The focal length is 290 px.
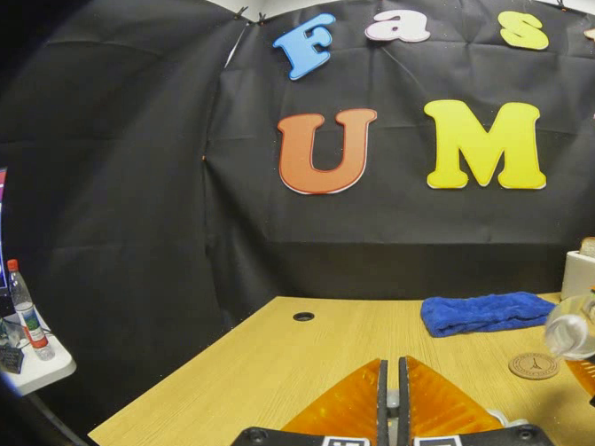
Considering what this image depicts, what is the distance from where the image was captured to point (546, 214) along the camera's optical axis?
503 mm

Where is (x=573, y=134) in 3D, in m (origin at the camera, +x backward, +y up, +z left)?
(-0.465, 0.317, -0.717)

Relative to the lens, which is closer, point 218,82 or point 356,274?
point 356,274

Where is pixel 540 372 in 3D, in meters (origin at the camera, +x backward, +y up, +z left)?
(-0.236, -0.248, -0.326)

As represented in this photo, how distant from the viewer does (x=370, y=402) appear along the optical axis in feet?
0.294

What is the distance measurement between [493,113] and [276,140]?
640 millimetres

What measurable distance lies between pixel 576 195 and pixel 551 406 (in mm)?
627

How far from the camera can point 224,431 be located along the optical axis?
0.245 meters

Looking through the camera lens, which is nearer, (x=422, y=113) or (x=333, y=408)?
(x=333, y=408)

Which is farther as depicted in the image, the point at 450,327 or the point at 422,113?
the point at 422,113

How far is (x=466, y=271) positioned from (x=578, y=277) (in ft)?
0.949

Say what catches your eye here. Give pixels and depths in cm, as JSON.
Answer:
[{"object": "counter", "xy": [267, 371], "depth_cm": 39.3}]

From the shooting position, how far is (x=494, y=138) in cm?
57.8

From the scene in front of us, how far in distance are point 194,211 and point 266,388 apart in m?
0.638

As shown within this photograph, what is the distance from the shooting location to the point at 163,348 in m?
0.676

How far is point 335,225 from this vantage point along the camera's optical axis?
73.9 cm

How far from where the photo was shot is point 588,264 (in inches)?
13.98

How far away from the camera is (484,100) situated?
593mm
